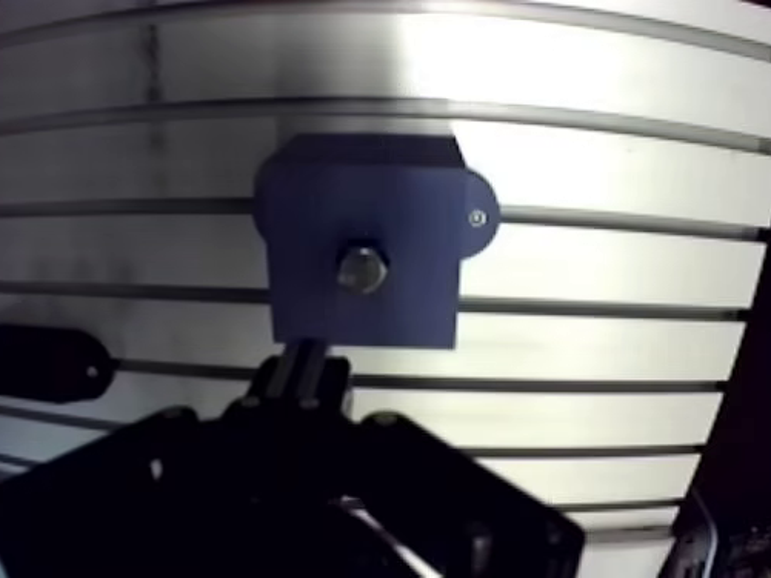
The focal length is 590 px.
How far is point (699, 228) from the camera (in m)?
0.293
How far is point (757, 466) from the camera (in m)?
1.585
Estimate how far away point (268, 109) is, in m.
0.270
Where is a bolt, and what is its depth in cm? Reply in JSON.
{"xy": [362, 263], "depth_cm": 21.1}
